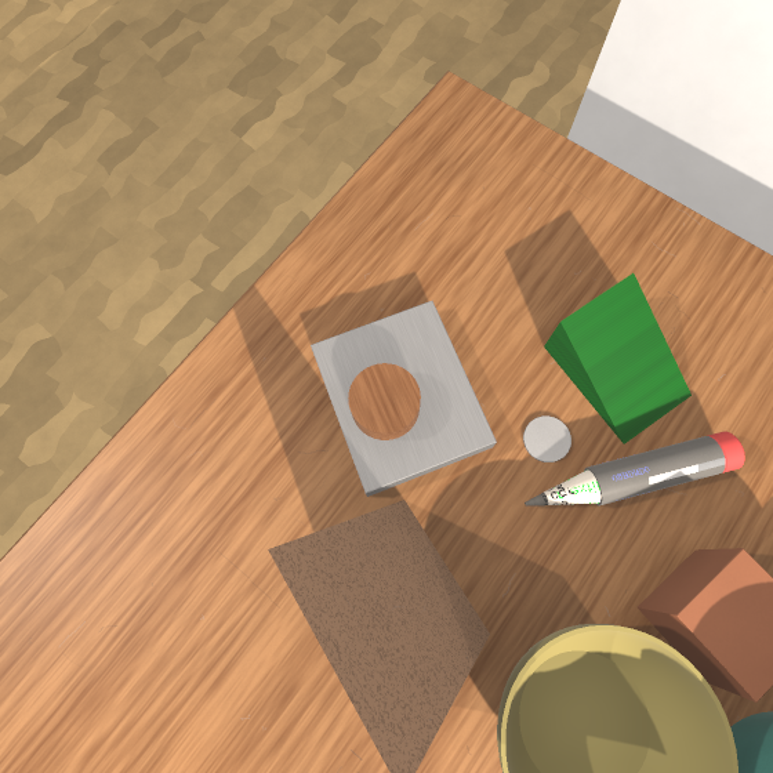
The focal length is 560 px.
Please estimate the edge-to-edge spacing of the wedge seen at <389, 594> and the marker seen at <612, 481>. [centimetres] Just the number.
4
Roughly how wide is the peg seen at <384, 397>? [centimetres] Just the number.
3
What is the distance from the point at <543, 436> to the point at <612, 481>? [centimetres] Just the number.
4
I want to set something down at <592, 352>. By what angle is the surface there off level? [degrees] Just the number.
27
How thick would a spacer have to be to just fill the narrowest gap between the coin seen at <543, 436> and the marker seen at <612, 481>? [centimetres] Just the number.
1
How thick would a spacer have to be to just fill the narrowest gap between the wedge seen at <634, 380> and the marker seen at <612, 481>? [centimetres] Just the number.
1
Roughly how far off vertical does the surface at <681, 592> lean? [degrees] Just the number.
0
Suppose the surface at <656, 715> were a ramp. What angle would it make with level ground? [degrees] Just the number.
54
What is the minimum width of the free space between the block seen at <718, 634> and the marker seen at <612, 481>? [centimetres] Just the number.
3
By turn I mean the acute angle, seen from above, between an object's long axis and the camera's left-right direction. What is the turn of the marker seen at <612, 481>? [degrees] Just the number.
14
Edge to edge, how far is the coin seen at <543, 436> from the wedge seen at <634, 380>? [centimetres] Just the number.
2
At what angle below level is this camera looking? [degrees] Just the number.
73
